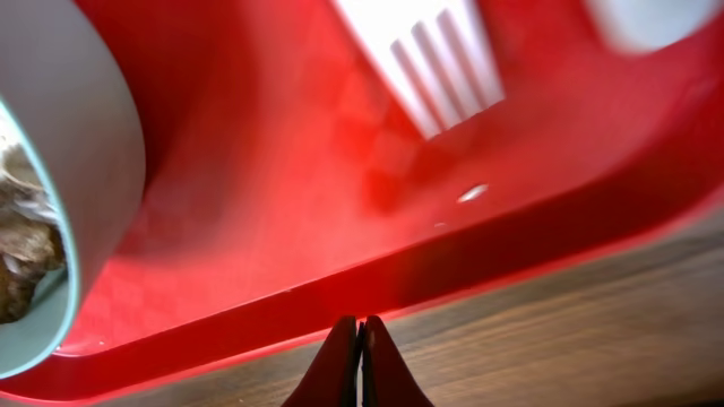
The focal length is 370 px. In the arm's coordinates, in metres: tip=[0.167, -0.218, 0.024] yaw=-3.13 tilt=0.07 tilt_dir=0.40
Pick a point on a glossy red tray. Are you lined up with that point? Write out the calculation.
Glossy red tray: pixel (306, 226)
Where the gripper would land: (366, 261)
Offset right in the picture: about -0.020 m
Offset up in the picture: about 0.012 m
Picture right, in the arm's axes = (cos(yaw), sin(yaw)) = (cos(-3.13), sin(-3.13)) = (-1.000, -0.012)
Picture up, in the arm's axes = (-sin(yaw), cos(yaw)) = (0.012, -1.000)
Move = offset right * picture right + offset up * picture up = -0.020 * (-1.000, -0.012) + 0.012 * (0.012, -1.000) = (0.020, -0.012) m
Goal = tip + move = (0.167, -0.218) + (0.020, -0.012) = (0.187, -0.230) m
Length of the move = sqrt(0.020^2 + (-0.012)^2) = 0.023 m
Lined up (within 0.02 m)? 0.023 >= 0.02, so no
